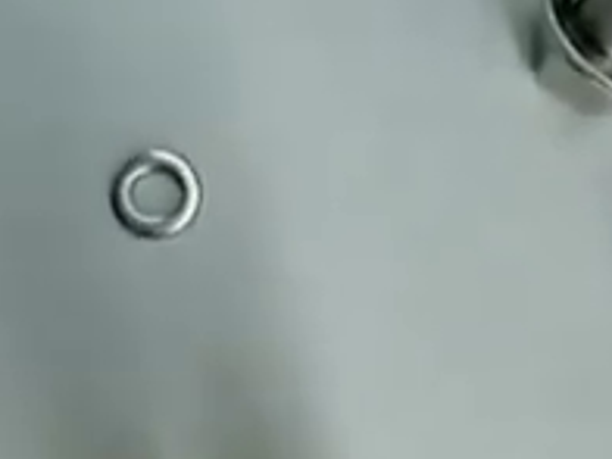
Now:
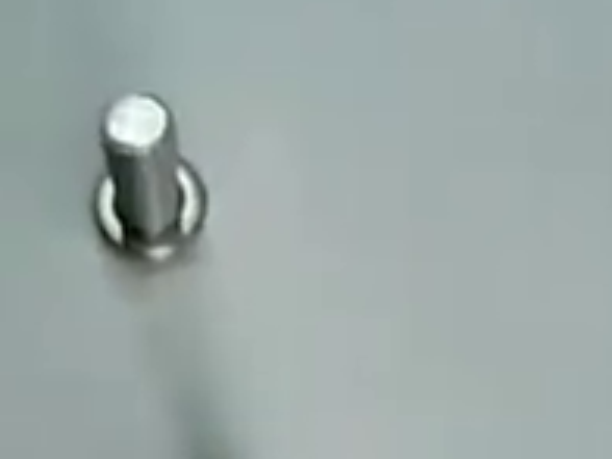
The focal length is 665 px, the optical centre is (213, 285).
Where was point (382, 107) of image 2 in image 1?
out of view
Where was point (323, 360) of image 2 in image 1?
out of view
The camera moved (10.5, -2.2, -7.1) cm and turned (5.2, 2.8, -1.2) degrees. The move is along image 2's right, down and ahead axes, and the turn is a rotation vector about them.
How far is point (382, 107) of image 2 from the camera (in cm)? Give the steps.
Match in image 1: out of view, so can't triangulate
Depth by eye ≈ 23.9 cm
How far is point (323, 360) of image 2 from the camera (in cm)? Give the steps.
Match in image 1: out of view, so can't triangulate
Depth by eye ≈ 20.8 cm
